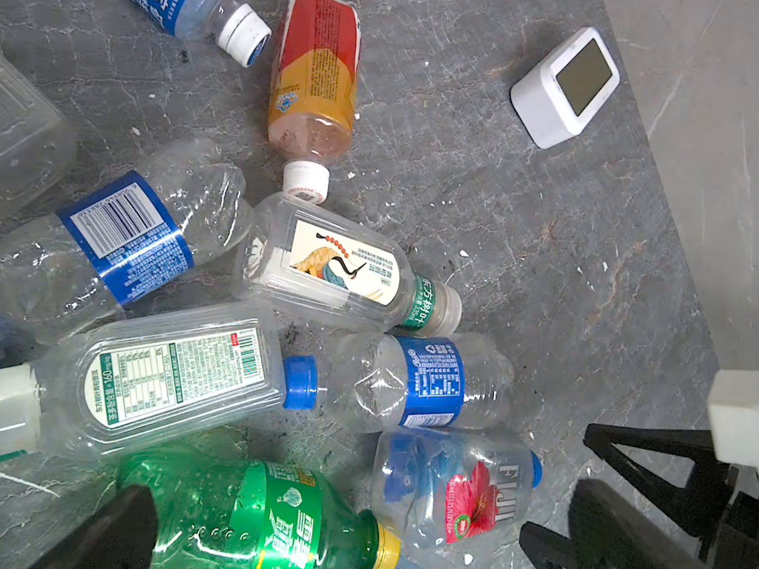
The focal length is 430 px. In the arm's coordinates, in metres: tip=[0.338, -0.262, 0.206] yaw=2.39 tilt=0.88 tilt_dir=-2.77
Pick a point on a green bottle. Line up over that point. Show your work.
Green bottle: pixel (260, 533)
Going straight down, the gripper lands at: (223, 455)
Offset right in the image ≈ 0.015 m
Offset up in the image ≈ -0.031 m
Image right, in the arm's axes = (cos(yaw), sin(yaw)) = (cos(2.39), sin(2.39)) = (-0.731, 0.683)
Image up, in the arm's axes = (-sin(yaw), cos(yaw)) = (-0.683, -0.731)
Move = offset right × image right + offset up × image up = 0.015 × (-0.731, 0.683) + (-0.031) × (-0.683, -0.731) = (0.010, 0.033) m
Target = tip + move = (0.338, -0.262) + (0.010, 0.033) = (0.348, -0.229) m
Length of the move = √(0.010² + 0.033²) = 0.034 m
Lined up to begin with (within 0.02 m)? 0.034 ≥ 0.02, so no
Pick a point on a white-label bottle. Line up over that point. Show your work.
White-label bottle: pixel (145, 381)
Going straight down, the gripper lands at: (223, 455)
Offset right in the image ≈ -0.043 m
Offset up in the image ≈ 0.034 m
Image right, in the arm's axes = (cos(yaw), sin(yaw)) = (cos(2.39), sin(2.39)) = (-0.731, 0.683)
Image up, in the arm's axes = (-sin(yaw), cos(yaw)) = (-0.683, -0.731)
Move = offset right × image right + offset up × image up = -0.043 × (-0.731, 0.683) + 0.034 × (-0.683, -0.731) = (0.008, -0.054) m
Target = tip + move = (0.338, -0.262) + (0.008, -0.054) = (0.346, -0.316) m
Length of the move = √(0.008² + (-0.054)²) = 0.055 m
Lined up to begin with (within 0.02 m)? 0.055 ≥ 0.02, so no
